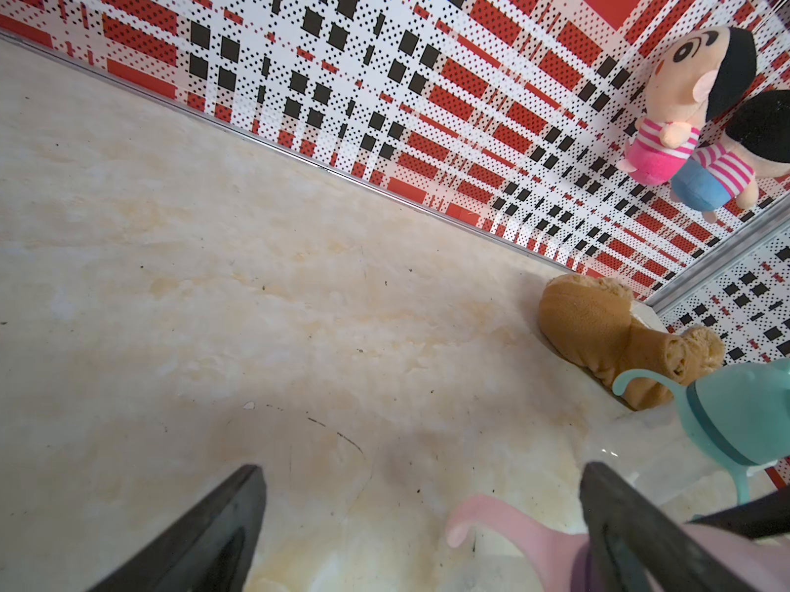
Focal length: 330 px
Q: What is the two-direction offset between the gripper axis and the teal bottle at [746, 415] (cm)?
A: Right by 24.4cm and down by 10.1cm
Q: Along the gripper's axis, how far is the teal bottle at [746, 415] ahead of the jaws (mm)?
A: 121mm
